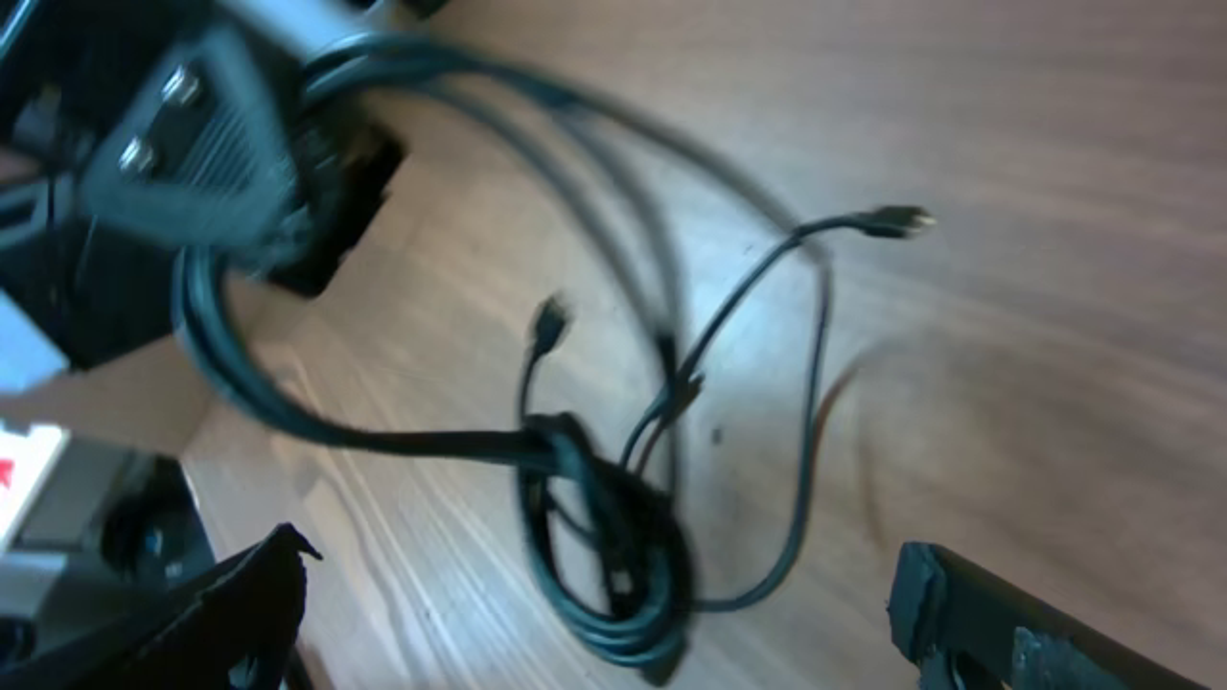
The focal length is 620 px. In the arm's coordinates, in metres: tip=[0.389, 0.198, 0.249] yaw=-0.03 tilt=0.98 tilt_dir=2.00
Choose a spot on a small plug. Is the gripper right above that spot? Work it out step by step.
Small plug: at (892, 221)
Where the gripper would land: (911, 599)
Gap right in the image: about 0.025 m (measured in the arm's xy plane; from this camera angle, the point appears left of the landing spot)
Gap up in the image: about 0.205 m
Image right, in the arm's axes = (cos(yaw), sin(yaw)) = (cos(-0.03), sin(-0.03)) = (1.000, -0.030)
Image up, in the arm's axes = (-sin(yaw), cos(yaw)) = (0.030, 1.000)
Move = gap right * image right + gap up * image up = 0.025 * (1.000, -0.030) + 0.205 * (0.030, 1.000) = (0.031, 0.204) m
Goal = tip + move = (0.389, 0.198) + (0.031, 0.204) = (0.420, 0.402) m
Distance to move = sqrt(0.031^2 + 0.204^2) = 0.206 m
Lined up (within 0.02 m)? 0.206 >= 0.02, so no
